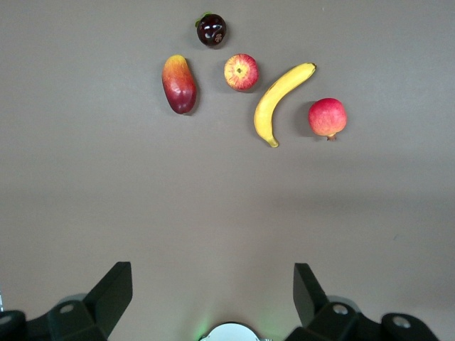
A grasp on the apple seen at (x=240, y=67) requires a jaw opening of about 3 inches.
The apple seen at (x=240, y=67) has a depth from the camera of 22 inches.
